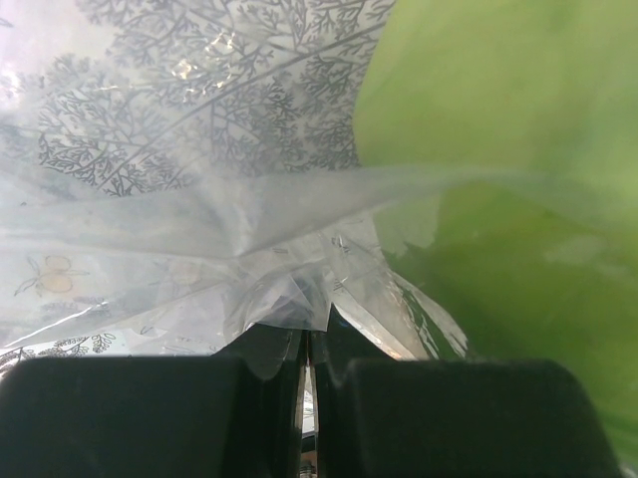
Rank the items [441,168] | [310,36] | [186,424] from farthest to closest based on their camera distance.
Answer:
[441,168]
[310,36]
[186,424]

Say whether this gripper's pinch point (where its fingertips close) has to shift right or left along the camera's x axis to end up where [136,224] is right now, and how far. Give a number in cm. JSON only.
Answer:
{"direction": "left", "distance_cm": 5.6}

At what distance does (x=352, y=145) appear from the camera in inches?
4.46

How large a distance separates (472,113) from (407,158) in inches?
0.82

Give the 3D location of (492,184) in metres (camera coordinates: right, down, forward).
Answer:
(0.055, -0.018, 0.118)

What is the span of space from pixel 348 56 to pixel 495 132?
0.149 feet

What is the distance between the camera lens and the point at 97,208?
121 millimetres

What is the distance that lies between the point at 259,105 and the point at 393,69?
0.036 m

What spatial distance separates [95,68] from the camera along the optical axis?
94mm

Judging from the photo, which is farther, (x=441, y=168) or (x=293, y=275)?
(x=293, y=275)

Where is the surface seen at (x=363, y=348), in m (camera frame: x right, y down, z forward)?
(0.011, 0.022, 0.083)

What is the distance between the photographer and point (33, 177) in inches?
4.45

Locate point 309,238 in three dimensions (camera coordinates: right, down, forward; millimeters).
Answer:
(-1, -1, 136)

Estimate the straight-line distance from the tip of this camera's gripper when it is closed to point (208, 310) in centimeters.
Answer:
4.3

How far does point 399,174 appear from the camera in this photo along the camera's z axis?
0.119 m

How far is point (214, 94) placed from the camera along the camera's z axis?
10.1 centimetres

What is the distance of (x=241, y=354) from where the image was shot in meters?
0.079

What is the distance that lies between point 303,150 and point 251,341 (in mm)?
56

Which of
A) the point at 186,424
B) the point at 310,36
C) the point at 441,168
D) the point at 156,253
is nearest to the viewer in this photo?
the point at 186,424

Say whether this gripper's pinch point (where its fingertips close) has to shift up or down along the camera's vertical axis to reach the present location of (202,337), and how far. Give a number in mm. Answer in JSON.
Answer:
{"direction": "down", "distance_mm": 23}

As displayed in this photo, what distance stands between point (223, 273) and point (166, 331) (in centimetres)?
4.4

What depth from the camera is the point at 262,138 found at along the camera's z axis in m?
0.110

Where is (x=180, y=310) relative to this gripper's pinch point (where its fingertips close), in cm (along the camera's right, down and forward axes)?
(-5.1, 0.9, 0.8)

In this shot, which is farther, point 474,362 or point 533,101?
point 533,101

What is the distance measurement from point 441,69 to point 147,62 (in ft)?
0.237

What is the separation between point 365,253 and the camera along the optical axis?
0.475 ft

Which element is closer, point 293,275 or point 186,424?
point 186,424
